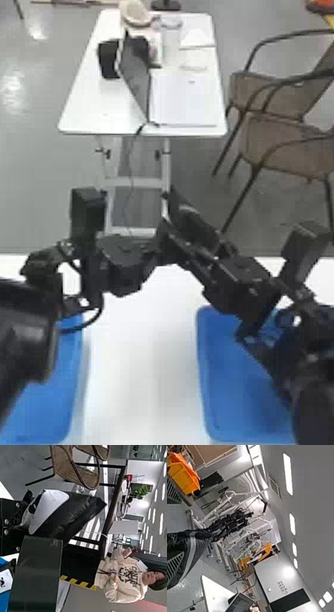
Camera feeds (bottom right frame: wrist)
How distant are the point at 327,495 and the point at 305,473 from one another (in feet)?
2.317

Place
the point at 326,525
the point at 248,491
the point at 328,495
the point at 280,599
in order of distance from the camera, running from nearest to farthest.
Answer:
the point at 328,495 → the point at 326,525 → the point at 248,491 → the point at 280,599

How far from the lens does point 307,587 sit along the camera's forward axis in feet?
24.634

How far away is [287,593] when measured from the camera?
726.7 centimetres

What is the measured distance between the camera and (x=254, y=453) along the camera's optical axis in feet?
16.795

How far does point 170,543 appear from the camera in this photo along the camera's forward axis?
6.56 inches

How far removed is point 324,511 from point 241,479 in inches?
124.85

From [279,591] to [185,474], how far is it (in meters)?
7.110

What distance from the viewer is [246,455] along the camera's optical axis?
4.941 m

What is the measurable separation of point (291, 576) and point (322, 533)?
421.0cm

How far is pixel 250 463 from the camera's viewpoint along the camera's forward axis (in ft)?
16.562

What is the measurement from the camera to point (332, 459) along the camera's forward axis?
2.579 m

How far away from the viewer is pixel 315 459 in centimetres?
293.8

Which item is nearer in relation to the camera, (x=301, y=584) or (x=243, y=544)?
(x=243, y=544)

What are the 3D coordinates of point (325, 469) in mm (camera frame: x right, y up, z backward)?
(1311, 1034, -2817)

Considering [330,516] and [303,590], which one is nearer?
[330,516]

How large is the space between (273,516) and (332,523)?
3.769m

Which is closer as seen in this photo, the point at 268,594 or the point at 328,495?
the point at 328,495

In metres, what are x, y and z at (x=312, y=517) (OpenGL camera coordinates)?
(1.619, 0.289, -4.251)

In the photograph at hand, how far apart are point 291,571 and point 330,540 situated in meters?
4.310

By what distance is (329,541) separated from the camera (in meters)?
4.009

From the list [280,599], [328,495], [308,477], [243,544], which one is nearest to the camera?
[328,495]

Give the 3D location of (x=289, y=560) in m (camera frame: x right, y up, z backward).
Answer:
(1.990, -1.632, -8.095)
